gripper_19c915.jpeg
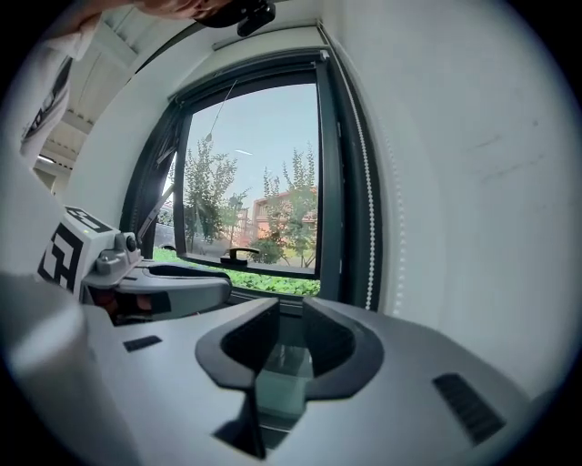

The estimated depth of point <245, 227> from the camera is 19.4 in.
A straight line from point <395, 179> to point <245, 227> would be 18.3 in long.
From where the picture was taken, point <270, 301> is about 3.9 in away.
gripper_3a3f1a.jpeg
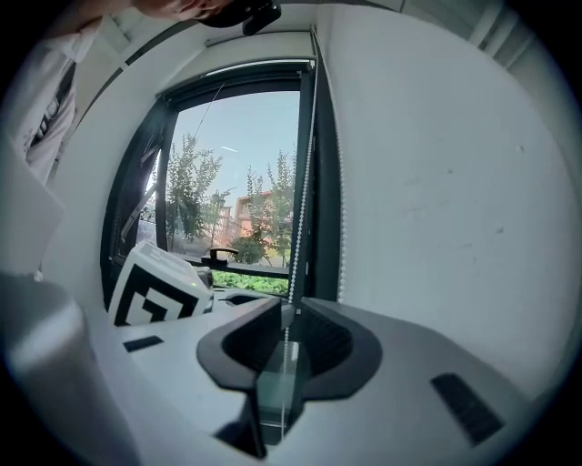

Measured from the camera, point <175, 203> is 20.0 in away.
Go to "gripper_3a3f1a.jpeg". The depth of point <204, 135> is 18.4 in.
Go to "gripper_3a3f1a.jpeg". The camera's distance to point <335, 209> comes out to 8.8 in.
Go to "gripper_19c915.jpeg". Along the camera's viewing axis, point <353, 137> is 7.8 in out.
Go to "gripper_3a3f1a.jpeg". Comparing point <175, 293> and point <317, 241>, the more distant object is point <317, 241>.
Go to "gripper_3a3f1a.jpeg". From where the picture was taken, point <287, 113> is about 17.0 in away.
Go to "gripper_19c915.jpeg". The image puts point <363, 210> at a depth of 7.0 in.
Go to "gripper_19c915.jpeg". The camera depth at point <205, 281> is 4.5 in.
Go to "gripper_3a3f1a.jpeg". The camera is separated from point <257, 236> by 19.3 in.
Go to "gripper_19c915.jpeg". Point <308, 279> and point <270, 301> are 15.2 in apart.
